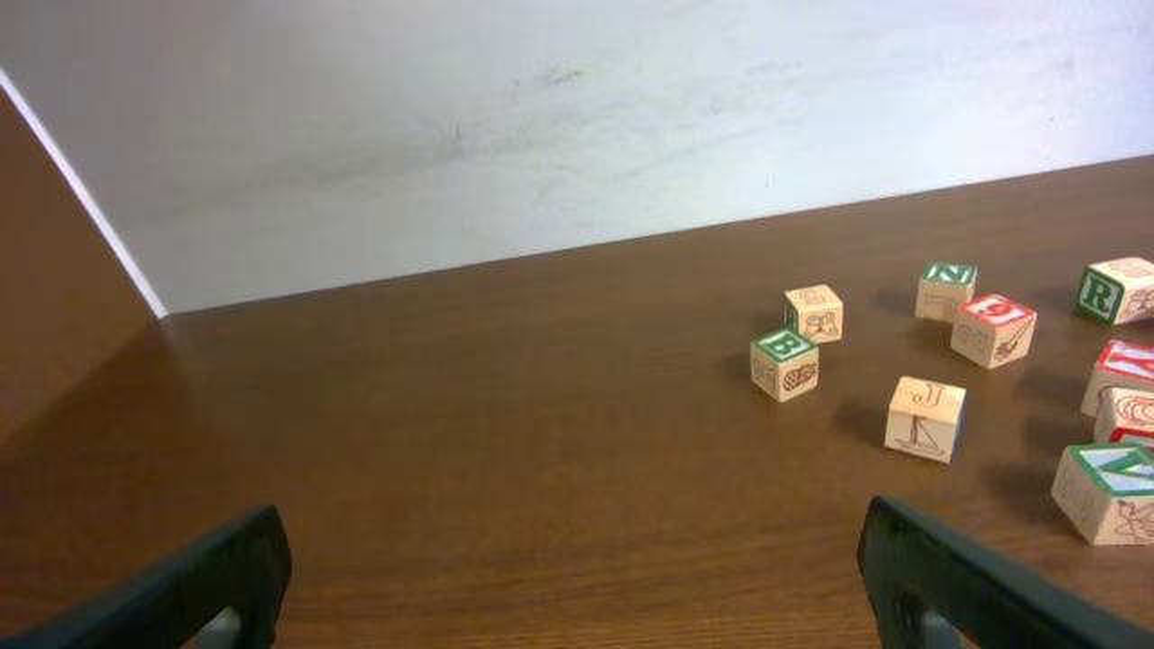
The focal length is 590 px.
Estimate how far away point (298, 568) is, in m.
0.32
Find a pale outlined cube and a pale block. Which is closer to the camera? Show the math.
Pale outlined cube: pixel (783, 354), depth ≈ 35.9 cm
Pale block: pixel (924, 424), depth ≈ 29.7 cm
Comparison: 29.7 < 35.9
Answer: pale block
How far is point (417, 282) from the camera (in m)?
0.64
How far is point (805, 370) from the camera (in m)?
0.36
